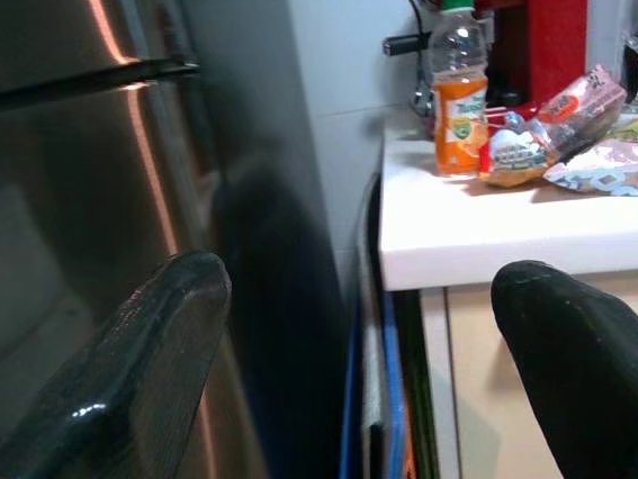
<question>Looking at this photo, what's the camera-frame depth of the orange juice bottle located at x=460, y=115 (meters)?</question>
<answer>0.451 meters</answer>
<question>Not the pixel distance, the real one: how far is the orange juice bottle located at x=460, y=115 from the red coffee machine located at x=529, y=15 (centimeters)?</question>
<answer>23.9 centimeters</answer>
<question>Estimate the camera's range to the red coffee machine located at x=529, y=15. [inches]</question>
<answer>22.4 inches</answer>
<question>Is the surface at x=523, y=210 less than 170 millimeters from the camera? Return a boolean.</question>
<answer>false</answer>
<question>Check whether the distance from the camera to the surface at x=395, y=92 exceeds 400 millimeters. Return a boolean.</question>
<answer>true</answer>
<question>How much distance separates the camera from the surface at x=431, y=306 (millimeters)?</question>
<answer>356 millimeters</answer>
